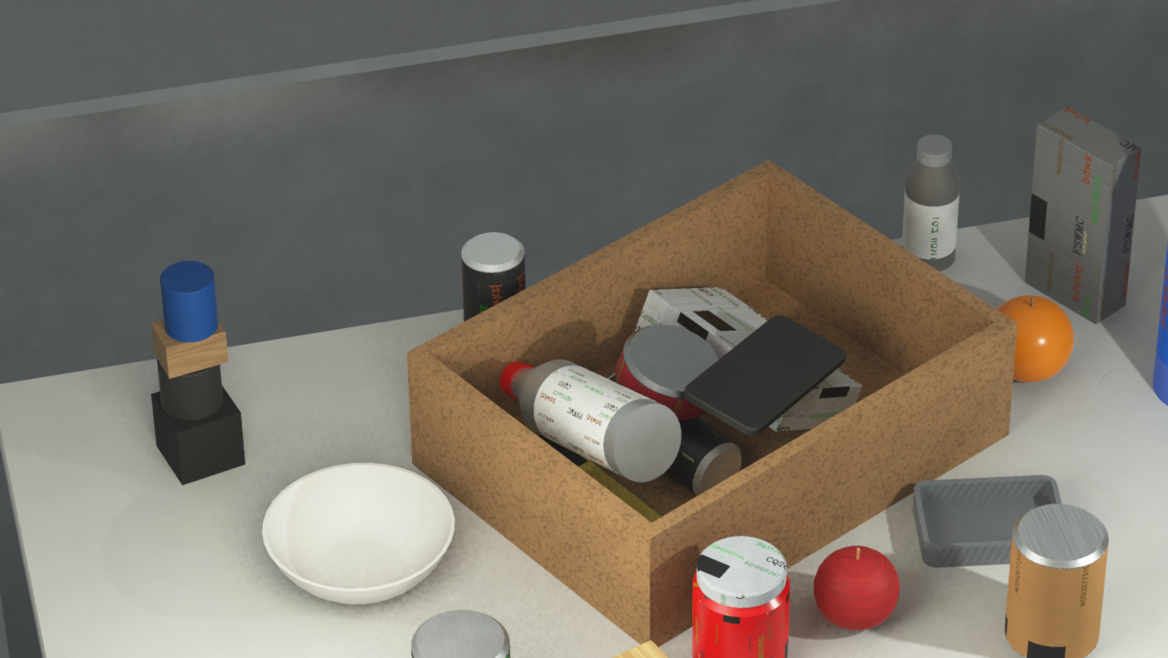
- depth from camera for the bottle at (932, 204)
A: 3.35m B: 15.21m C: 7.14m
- A
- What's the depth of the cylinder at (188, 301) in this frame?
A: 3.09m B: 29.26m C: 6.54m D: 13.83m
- A
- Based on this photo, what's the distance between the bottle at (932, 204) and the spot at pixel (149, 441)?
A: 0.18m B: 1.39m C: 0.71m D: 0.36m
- C
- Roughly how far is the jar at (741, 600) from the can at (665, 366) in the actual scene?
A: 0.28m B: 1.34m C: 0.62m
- A
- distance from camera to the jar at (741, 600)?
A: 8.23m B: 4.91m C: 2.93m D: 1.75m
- C
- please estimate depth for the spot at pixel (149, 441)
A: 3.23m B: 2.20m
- A
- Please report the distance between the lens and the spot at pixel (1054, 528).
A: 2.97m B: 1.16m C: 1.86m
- A
